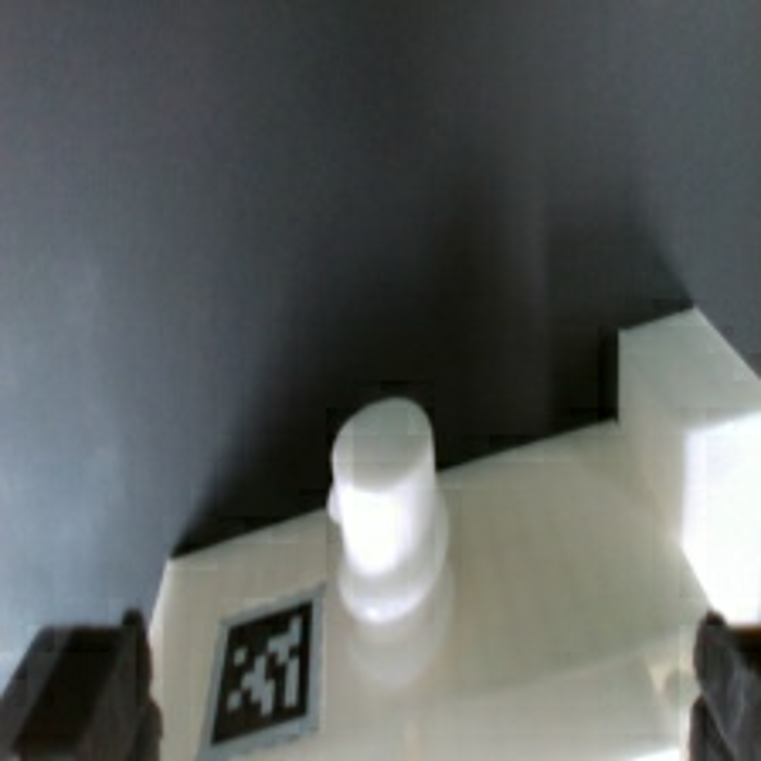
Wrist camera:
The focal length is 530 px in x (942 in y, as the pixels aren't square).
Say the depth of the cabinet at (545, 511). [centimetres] 12.7 centimetres from the camera.
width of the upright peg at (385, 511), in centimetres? Around 2.1 centimetres, I'd say.
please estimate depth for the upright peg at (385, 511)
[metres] The camera is 0.098 metres from the upright peg at (385, 511).
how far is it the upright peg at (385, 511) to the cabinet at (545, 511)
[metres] Just about 0.048 metres.
